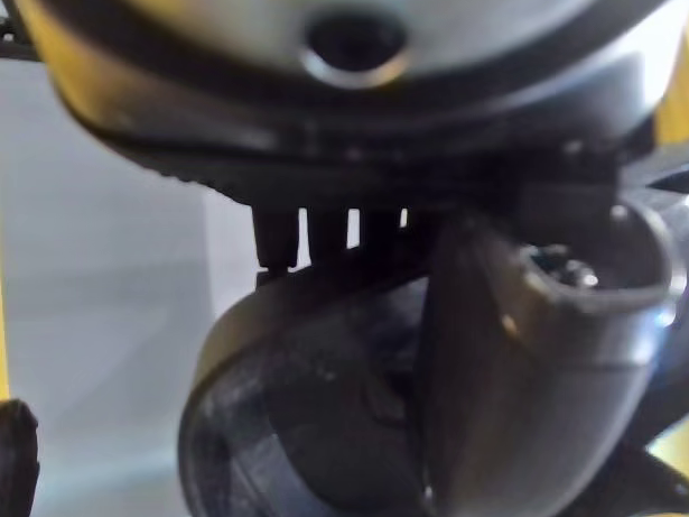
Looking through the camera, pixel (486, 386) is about 2.0 inches away.
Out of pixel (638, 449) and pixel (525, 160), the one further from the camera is pixel (638, 449).
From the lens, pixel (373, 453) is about 3.1 inches away.
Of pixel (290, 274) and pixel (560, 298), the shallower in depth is pixel (560, 298).
